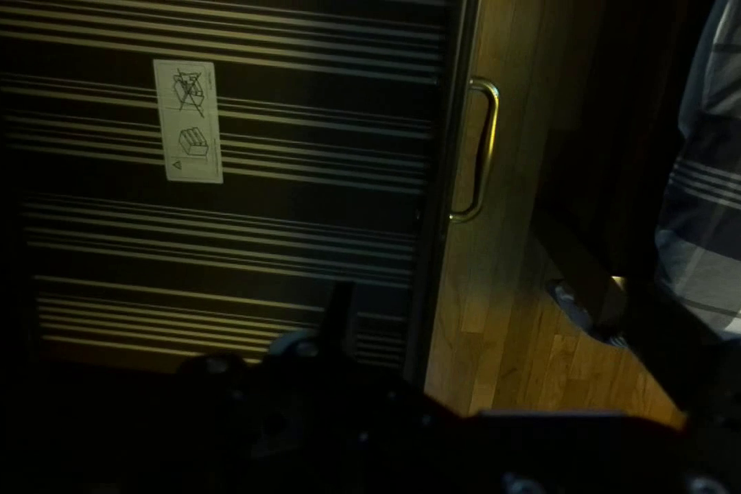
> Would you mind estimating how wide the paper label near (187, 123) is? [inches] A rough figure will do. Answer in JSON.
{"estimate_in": 2}
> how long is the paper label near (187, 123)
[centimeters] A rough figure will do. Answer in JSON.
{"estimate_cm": 10}
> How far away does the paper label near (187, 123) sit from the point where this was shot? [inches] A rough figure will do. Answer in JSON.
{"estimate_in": 16}
